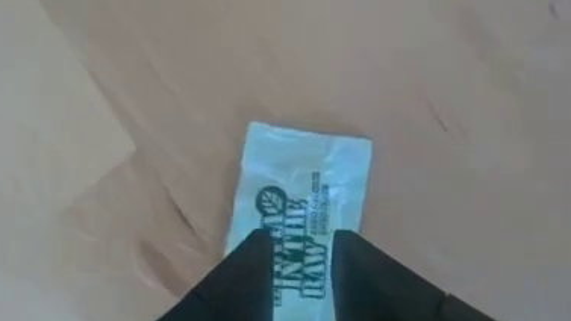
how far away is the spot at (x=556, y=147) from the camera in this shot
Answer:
11.4 centimetres
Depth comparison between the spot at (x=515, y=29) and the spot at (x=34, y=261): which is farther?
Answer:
the spot at (x=34, y=261)
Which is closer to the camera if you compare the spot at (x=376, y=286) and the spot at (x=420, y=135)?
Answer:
the spot at (x=376, y=286)
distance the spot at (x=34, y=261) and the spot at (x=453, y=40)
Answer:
13.0 centimetres
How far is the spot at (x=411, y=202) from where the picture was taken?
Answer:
12.0 centimetres
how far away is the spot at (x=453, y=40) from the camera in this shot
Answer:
11.8 centimetres
